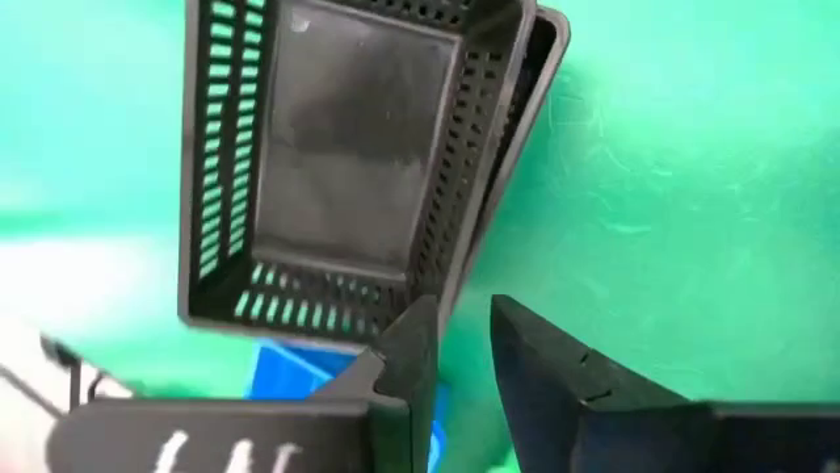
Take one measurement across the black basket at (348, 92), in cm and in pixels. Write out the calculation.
True size: about 12.2 cm
Edge pixels: (182, 166), (489, 175)
Apparent size = sqrt((489 - 182)^2 + (175 - 166)^2) = 307 px
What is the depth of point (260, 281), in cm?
21.6
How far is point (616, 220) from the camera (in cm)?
21.3
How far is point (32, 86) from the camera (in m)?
0.360
